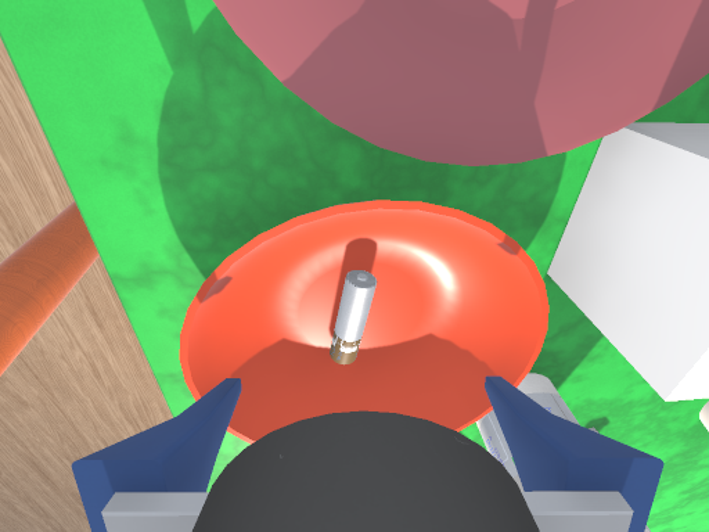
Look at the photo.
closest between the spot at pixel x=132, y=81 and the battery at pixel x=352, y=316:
the spot at pixel x=132, y=81
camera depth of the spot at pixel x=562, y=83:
13 cm
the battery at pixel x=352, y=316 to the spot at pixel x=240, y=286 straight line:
5 cm
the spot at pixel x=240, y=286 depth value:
15 cm
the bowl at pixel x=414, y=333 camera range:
20 cm
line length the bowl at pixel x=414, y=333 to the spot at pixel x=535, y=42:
14 cm
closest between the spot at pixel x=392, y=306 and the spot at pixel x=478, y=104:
the spot at pixel x=478, y=104
